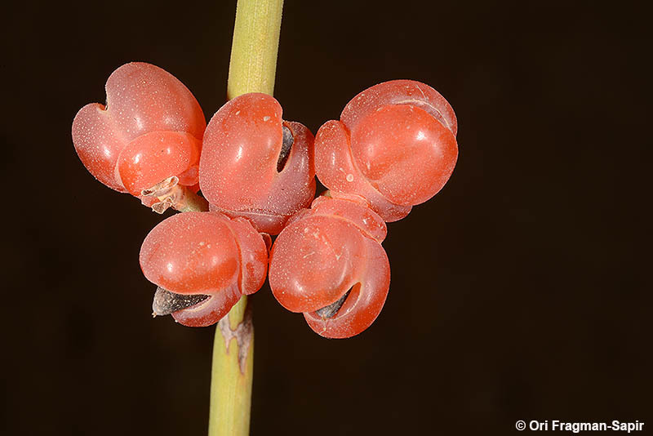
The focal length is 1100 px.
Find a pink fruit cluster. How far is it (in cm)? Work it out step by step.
Position in the image: (268, 193)
Edge pixels: (89, 171), (435, 193)
Size in the image = sqrt((435 - 89)^2 + (193 - 171)^2) = 347 px
Actual size ≈ 1.9 cm
Depth = focal length * actual size / size in the image = 1100 * 1.9 / 347 = 6.0 cm
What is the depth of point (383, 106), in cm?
5.9
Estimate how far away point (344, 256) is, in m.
0.06
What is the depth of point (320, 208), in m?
0.06
